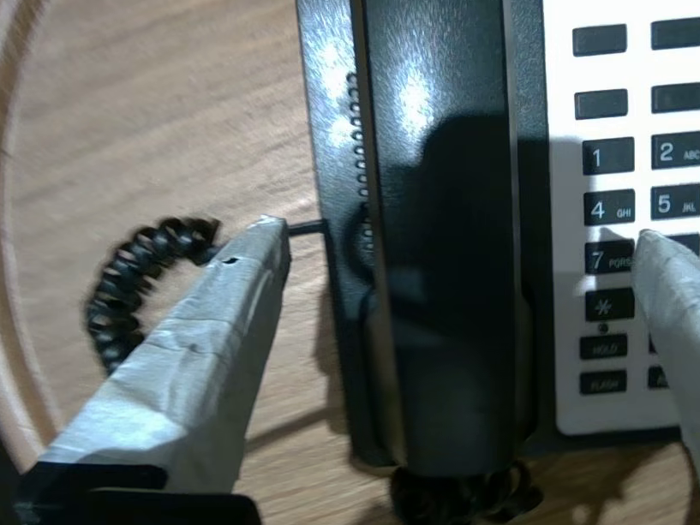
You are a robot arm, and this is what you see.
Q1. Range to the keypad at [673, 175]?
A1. The camera is 0.156 metres from the keypad at [673, 175].

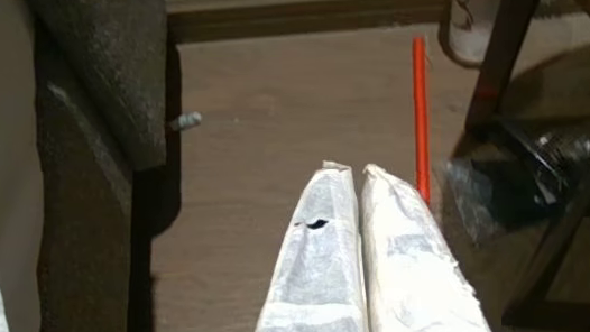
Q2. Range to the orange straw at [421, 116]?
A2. The camera is 0.887 metres from the orange straw at [421, 116].

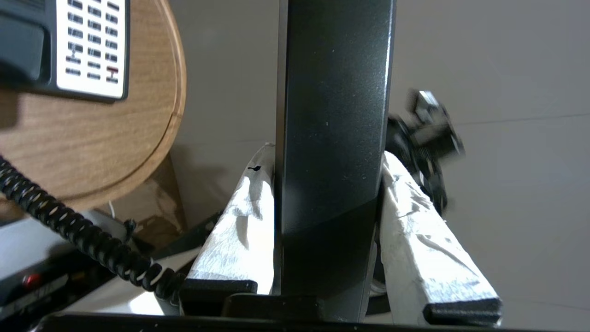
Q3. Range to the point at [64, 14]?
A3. The camera is 0.323 metres from the point at [64, 14].

